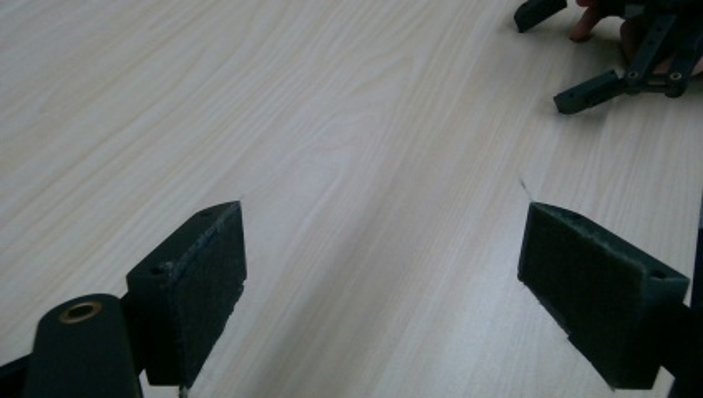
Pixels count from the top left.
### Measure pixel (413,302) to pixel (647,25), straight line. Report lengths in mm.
250 mm

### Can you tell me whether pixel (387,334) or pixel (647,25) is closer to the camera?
pixel (387,334)

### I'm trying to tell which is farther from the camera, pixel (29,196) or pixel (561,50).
pixel (561,50)

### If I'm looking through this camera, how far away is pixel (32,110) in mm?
237 mm

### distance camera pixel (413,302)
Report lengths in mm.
205 mm

